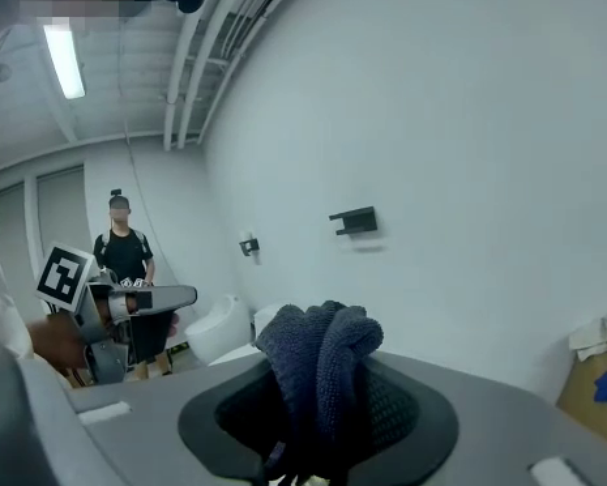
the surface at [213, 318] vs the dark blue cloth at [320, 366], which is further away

The surface at [213, 318].

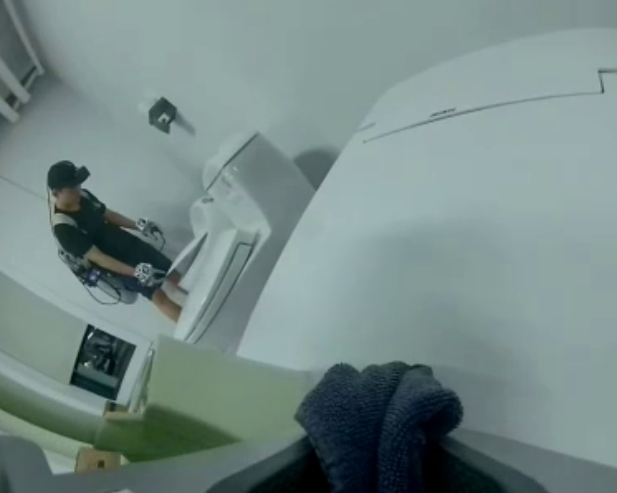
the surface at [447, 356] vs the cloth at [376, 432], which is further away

The surface at [447, 356].

